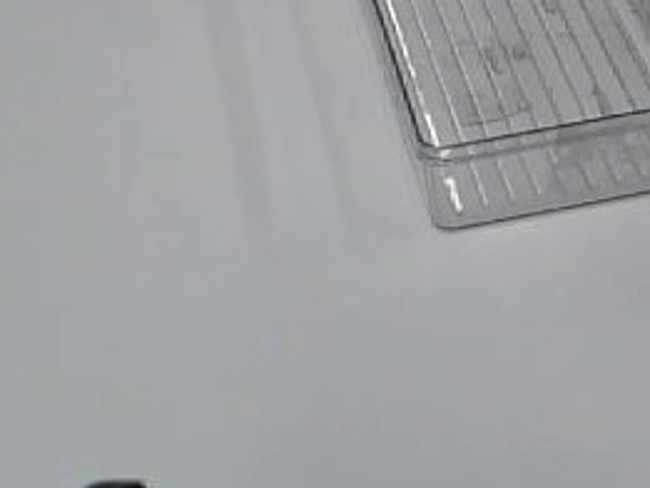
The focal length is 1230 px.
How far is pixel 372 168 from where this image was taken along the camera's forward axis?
50.1cm

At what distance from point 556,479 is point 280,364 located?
106 mm

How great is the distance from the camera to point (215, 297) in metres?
0.463

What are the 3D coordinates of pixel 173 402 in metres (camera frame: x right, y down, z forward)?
(-0.052, 0.055, 0.434)

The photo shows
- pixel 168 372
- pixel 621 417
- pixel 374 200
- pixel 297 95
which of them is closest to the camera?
pixel 621 417

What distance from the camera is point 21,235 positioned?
49.1 cm

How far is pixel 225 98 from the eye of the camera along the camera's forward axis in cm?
53.4

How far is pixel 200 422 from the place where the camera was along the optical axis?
0.428 metres

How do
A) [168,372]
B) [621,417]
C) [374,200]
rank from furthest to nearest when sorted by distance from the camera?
[374,200] → [168,372] → [621,417]

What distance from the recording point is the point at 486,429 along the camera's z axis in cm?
41.6

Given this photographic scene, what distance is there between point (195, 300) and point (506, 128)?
0.149 meters

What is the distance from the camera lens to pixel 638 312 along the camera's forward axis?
44.3 centimetres

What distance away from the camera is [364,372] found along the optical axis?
435mm

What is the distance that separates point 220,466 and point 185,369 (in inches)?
1.68

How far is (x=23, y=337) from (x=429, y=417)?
15.0cm

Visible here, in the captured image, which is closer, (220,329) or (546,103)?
(220,329)

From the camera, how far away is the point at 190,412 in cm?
43.1

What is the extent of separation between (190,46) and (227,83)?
1.23 inches

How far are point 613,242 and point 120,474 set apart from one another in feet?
0.655

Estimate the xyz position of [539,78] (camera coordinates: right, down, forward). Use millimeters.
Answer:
(93, -72, 529)

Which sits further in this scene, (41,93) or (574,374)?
(41,93)

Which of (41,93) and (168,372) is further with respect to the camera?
(41,93)

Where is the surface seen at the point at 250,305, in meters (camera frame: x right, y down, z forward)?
(-0.027, 0.023, 0.459)
